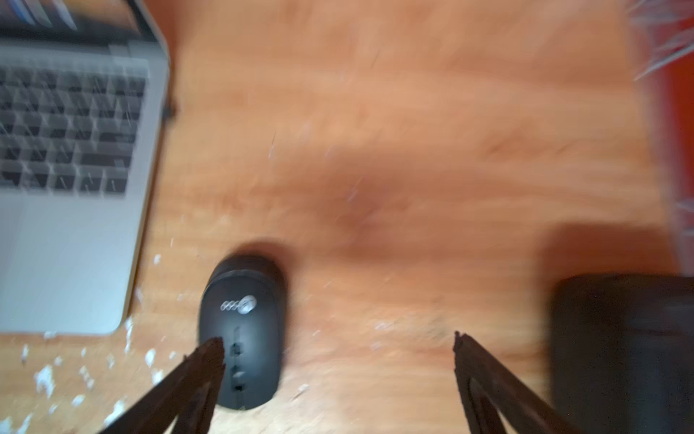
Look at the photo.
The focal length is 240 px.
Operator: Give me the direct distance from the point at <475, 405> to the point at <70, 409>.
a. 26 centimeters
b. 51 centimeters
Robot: a. 26 centimeters
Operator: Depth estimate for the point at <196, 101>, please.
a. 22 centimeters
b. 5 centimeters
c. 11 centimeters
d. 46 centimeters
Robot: a. 22 centimeters
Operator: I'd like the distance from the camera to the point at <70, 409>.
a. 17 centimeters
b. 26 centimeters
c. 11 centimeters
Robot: a. 17 centimeters
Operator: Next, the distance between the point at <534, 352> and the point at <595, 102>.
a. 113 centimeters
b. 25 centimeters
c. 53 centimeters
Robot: b. 25 centimeters
